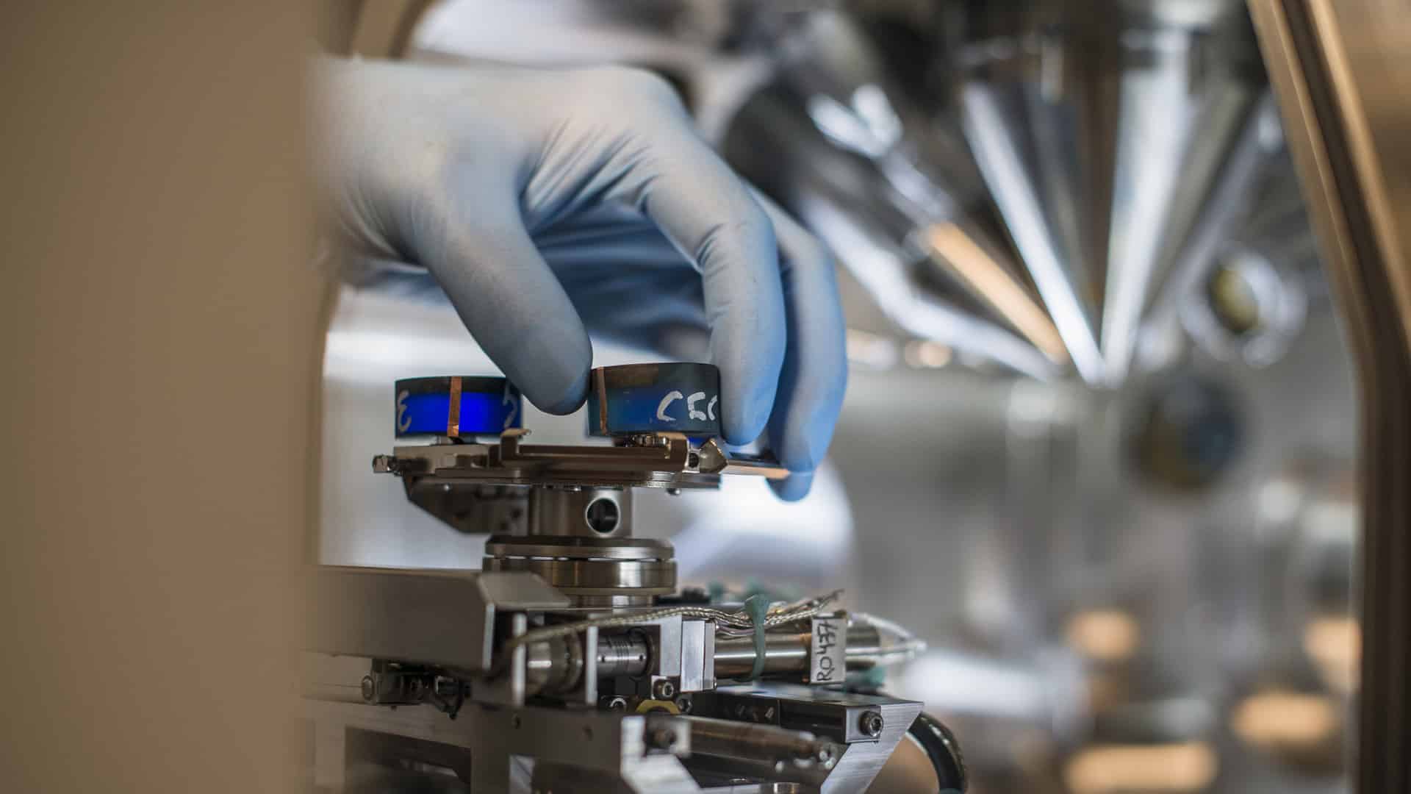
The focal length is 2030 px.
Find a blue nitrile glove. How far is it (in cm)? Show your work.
Location: (586, 234)
Endpoints: (319, 90), (844, 375)
Size in pixels = sqrt((844 - 319)**2 + (375 - 90)**2) = 597 px
True size ~ 15.0 cm
Depth = focal length * true size / size in pixels = 2030 * 15.0 / 597 = 51.0 cm
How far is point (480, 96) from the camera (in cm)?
52.5
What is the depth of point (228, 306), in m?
0.378
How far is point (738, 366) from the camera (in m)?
0.468
